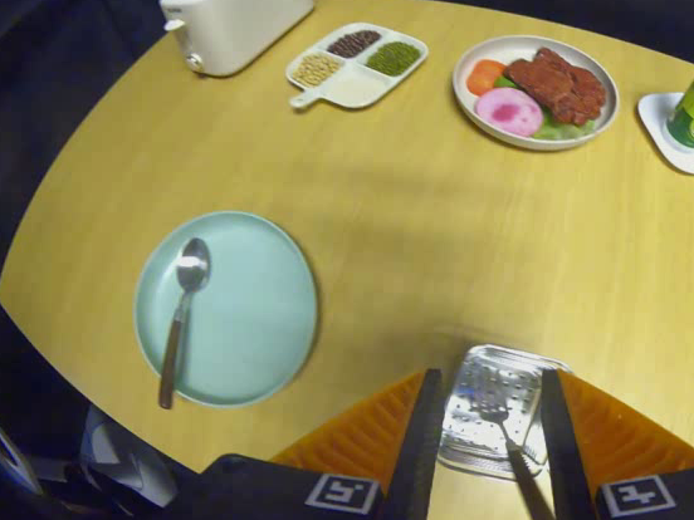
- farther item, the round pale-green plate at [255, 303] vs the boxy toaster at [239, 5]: boxy toaster
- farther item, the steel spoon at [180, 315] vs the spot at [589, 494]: steel spoon at [180, 315]
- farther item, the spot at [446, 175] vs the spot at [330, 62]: spot at [330, 62]
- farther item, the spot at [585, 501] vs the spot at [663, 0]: spot at [663, 0]
